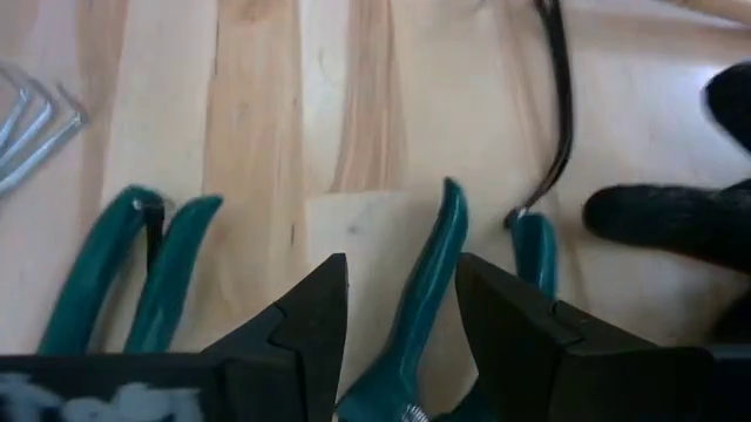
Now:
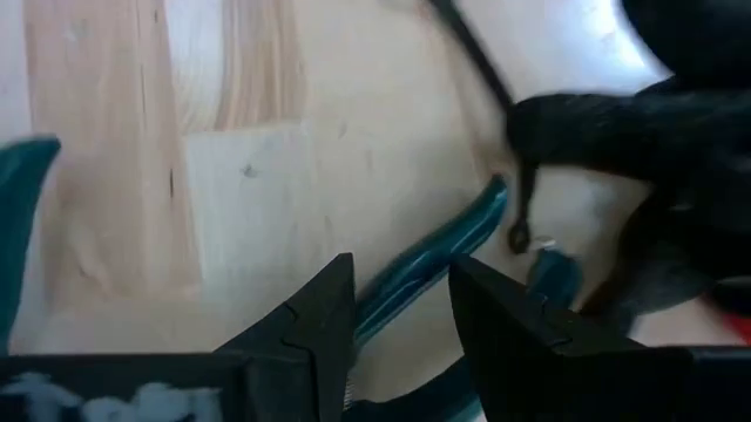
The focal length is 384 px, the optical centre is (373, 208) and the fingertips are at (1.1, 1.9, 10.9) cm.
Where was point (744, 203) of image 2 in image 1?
out of view
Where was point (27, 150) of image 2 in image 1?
[200, 205]
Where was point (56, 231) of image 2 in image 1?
[210, 266]
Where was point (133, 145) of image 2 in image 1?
[268, 203]
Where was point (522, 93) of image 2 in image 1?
[605, 181]
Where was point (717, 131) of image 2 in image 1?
out of view
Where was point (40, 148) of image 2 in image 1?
[209, 204]
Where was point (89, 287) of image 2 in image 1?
[224, 309]
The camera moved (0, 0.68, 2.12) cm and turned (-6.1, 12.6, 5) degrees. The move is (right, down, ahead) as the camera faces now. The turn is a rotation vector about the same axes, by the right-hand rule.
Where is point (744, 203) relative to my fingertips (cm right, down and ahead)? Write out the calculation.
In image 1: out of view, so can't triangulate
Depth ≈ 10.2 cm
Right of the camera = (x − centre x) × depth / focal length = (744 − 373) × 10.2 / 384 = 9.9 cm
Down from the camera = (y − centre y) × depth / focal length = (203 − 208) × 10.2 / 384 = -0.1 cm
From the fingertips = (right, down, depth) − fingertips = (9.9, -0.1, 10.2) − (1.1, 1.9, 10.9) = (8.8, -2.0, -0.7) cm
Would the fingertips close on that exact spot? no
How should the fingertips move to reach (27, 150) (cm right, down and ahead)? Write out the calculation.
In image 1: (200, 205)
Lens distortion: small
Corrected for the turn = (200, 205) rotated by (6.1, -12.6, -5) degrees = (83, 182)
Shift in x = 83 − 27 = 56 px
Pixels from centre = 83 − 373 = -290 px
Depth = (focal length × move right − pixels from centre × move ahead) / shift = (384 × 0 − (-290) × 2.12) / 56 = (0 − (-614.8)) / 56 = 614.8 / 56 = 11.0 cm
Right of the camera ≈ -10.1 cm
Down from the camera ≈ -1.7 cm
From the fingertips = (right, down, depth) − fingertips = (-10.1, -1.7, 11.0) − (1.1, 1.9, 10.9) = (-11.2, -3.6, 0.1) cm
Would the fingertips close on that exact spot? no
